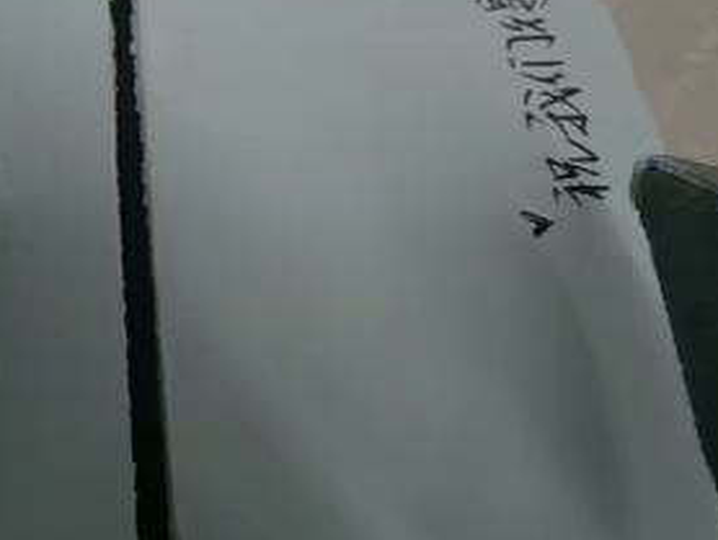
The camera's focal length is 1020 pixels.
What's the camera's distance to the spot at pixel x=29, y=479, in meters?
0.088 m
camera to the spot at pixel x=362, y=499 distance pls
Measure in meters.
0.095 m
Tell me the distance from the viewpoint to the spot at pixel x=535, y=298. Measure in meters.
0.107 m
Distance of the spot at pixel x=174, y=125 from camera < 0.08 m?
No
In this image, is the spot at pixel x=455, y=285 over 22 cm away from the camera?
No
